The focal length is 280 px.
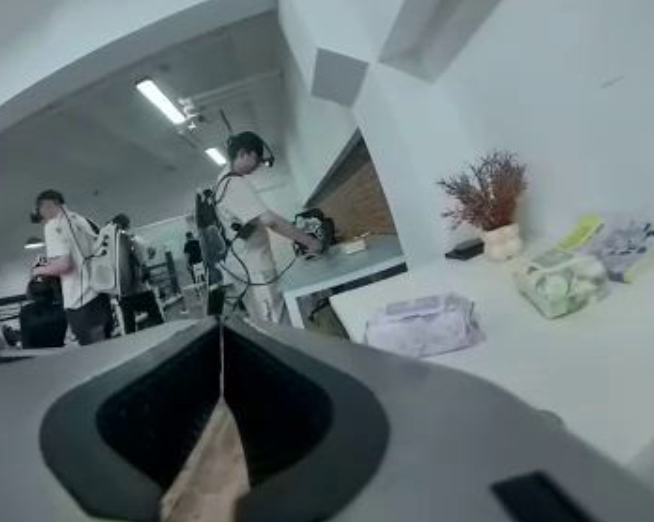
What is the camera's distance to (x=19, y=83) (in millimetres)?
725

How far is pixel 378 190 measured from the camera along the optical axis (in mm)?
1946

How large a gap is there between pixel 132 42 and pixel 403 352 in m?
1.63

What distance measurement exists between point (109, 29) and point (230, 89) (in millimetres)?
2192

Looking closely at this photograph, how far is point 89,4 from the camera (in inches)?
28.67

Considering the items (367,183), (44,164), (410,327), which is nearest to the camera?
(410,327)

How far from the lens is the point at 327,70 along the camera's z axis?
1015 mm

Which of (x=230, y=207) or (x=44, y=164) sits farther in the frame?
(x=44, y=164)

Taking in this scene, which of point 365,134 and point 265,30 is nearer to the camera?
point 365,134

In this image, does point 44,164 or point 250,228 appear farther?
point 44,164

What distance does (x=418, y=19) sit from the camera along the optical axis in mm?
702

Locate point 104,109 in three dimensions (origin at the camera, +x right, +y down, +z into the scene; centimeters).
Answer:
(-264.3, -178.8, 236.2)

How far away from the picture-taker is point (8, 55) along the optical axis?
661 millimetres

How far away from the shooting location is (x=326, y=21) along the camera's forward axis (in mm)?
863

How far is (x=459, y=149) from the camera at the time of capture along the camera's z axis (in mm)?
960

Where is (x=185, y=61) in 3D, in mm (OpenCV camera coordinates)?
(-1396, -2120, 2233)

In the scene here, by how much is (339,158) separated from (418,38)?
138.1 cm

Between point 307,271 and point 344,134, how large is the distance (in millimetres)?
887

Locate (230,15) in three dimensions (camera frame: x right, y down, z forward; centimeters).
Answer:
(-39.8, -121.6, 101.5)

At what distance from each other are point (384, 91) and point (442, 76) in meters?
0.21

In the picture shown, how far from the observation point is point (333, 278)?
141.2cm

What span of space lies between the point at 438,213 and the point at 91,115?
12.608 ft

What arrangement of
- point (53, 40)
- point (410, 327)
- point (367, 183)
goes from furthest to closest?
point (367, 183)
point (53, 40)
point (410, 327)
